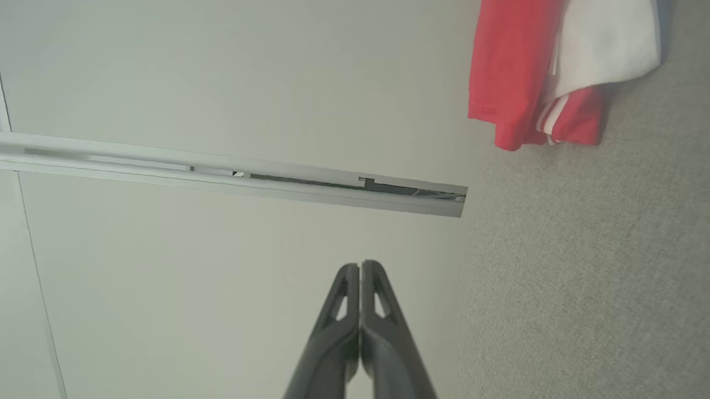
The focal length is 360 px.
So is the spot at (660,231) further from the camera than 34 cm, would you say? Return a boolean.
false
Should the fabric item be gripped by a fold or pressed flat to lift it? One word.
Fold
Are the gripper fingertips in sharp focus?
No, they're a bit blurry
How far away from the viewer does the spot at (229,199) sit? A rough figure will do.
Roughly 79 cm from the viewpoint.
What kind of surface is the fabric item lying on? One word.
Carpet
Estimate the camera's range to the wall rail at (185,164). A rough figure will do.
Looks like 77 cm.
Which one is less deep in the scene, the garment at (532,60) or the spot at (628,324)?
The spot at (628,324) sits closer.
